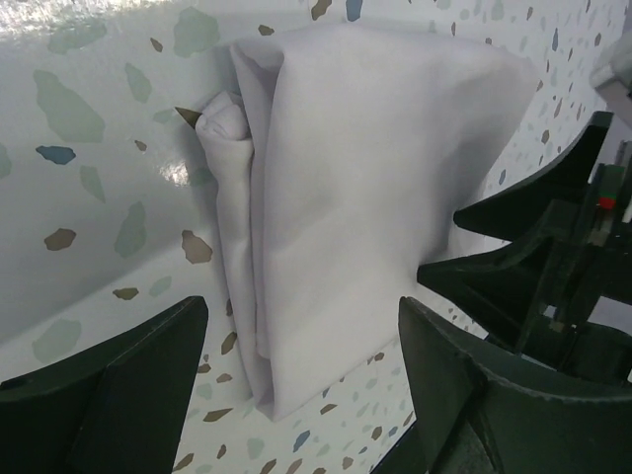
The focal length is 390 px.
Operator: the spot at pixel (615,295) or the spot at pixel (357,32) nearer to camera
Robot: the spot at pixel (357,32)
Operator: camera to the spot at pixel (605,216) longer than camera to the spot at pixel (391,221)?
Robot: nope
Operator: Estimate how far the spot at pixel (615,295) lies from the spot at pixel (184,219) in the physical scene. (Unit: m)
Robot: 0.220m
